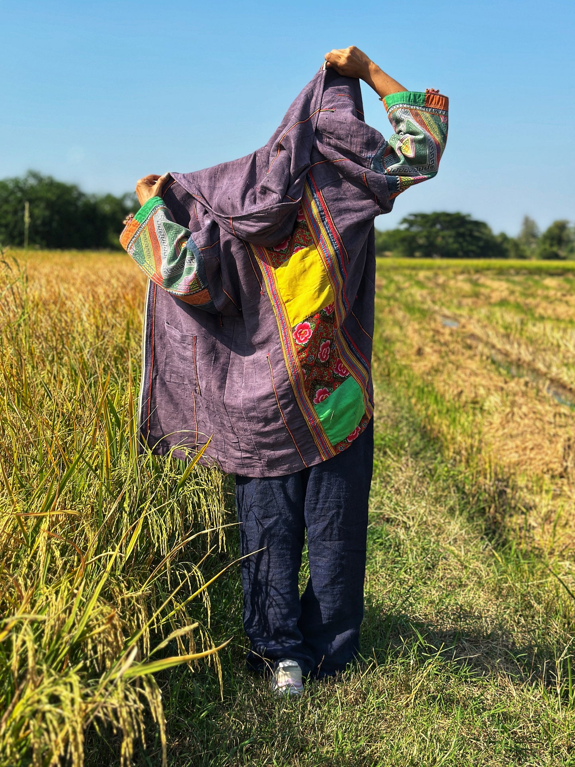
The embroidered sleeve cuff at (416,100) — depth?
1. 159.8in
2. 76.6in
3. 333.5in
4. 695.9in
2
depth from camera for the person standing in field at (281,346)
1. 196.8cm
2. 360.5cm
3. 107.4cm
1
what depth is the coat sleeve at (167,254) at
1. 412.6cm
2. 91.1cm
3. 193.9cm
3
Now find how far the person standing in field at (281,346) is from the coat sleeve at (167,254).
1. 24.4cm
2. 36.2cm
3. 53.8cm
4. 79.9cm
2
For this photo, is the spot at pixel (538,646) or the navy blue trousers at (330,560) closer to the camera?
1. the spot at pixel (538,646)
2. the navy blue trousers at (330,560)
2
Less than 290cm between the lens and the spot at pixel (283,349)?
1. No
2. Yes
2
